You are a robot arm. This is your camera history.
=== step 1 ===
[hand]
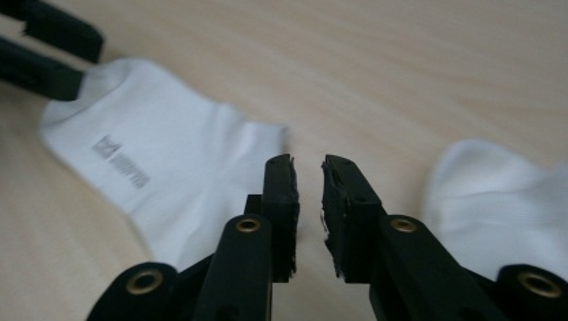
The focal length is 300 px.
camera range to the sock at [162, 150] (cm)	17.0
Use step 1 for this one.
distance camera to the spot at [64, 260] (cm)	14.0
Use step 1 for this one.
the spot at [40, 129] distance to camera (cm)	18.3
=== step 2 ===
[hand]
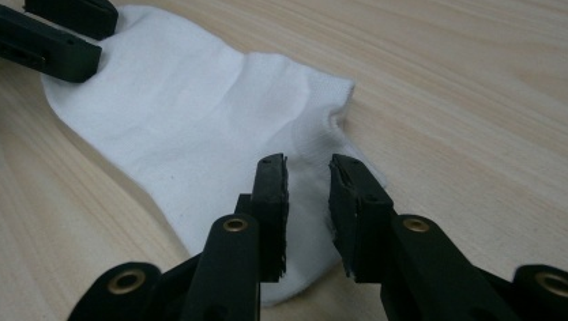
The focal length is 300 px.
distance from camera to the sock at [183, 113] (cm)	13.6
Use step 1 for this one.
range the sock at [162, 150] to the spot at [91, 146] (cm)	4.5
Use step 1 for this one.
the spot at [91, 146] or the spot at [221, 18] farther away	spot at [221, 18]
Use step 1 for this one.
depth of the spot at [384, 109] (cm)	17.8
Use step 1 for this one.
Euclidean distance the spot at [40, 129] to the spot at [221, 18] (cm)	15.0
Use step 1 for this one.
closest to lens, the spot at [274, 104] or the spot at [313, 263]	spot at [313, 263]
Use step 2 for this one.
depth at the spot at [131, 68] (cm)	15.5
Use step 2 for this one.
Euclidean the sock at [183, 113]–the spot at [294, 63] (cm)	5.6
